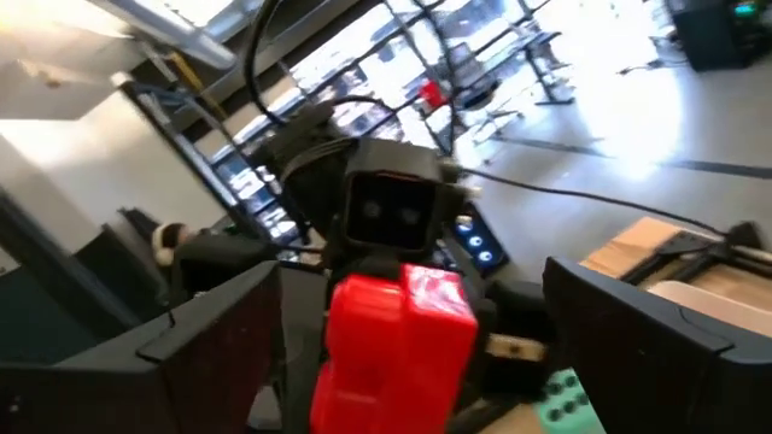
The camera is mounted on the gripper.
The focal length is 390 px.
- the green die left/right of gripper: right
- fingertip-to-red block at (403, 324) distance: 1.4 cm
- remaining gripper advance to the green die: 24.2 cm
